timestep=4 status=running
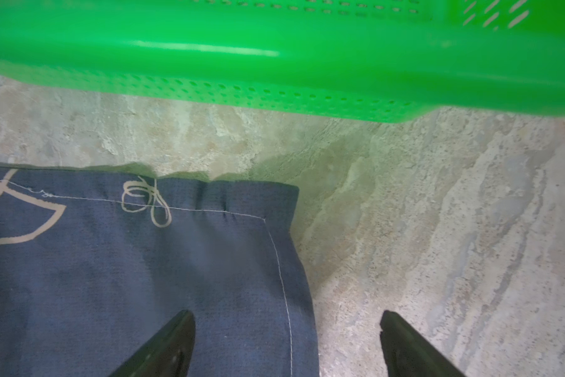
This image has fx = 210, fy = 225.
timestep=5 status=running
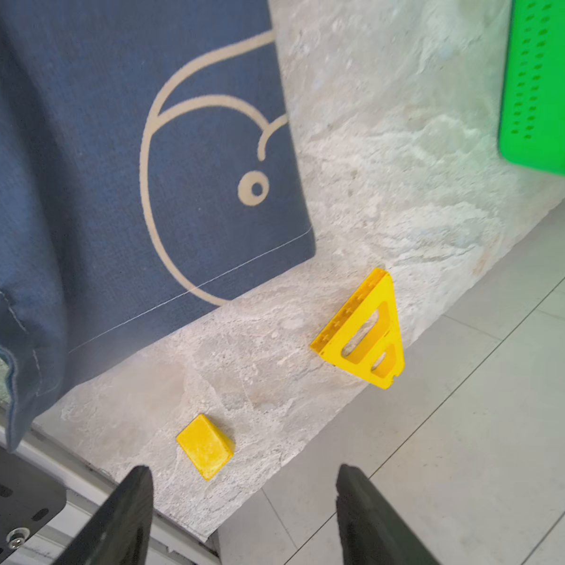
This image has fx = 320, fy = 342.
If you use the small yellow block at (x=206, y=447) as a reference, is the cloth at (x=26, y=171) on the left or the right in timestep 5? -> left
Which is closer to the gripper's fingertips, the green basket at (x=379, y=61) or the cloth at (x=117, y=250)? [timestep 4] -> green basket
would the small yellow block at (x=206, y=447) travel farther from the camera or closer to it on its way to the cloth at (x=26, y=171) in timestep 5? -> closer
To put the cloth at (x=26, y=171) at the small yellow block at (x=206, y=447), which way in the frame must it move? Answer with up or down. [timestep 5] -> down
